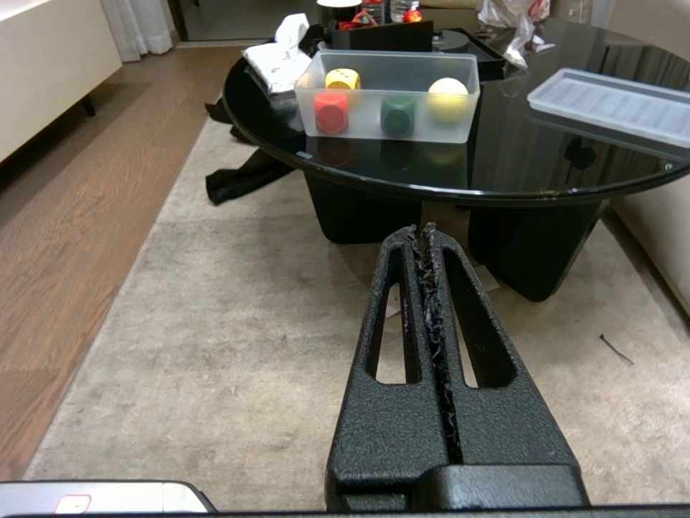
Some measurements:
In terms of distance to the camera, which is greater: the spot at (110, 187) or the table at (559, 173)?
spot at (110, 187)

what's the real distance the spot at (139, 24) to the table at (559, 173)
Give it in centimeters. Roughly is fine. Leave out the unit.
230

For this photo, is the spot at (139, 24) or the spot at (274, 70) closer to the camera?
spot at (274, 70)

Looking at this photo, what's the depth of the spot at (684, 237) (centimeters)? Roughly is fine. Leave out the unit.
95

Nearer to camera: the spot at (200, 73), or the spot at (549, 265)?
spot at (549, 265)

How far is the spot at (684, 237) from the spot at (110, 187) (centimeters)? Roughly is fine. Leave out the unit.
150

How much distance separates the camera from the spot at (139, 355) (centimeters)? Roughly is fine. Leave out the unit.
94

